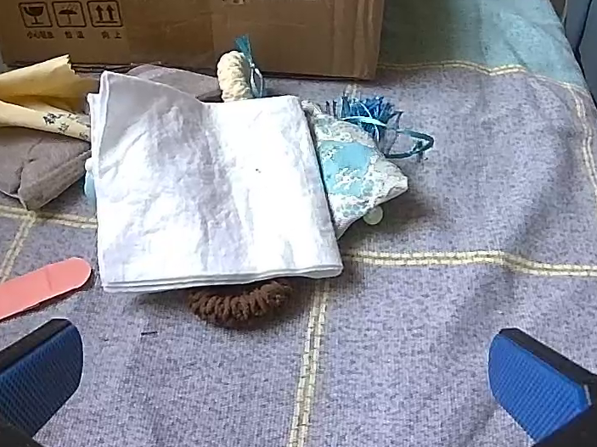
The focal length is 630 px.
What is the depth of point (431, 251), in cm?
29.3
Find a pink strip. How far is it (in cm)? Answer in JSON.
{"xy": [27, 293], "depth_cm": 27.4}
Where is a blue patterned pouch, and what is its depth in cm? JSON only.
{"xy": [361, 170], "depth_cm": 29.9}
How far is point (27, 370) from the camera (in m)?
0.105
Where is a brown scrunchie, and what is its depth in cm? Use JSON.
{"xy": [242, 302], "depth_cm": 25.9}
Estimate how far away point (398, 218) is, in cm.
31.0
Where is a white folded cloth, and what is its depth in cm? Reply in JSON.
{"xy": [208, 187], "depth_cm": 27.8}
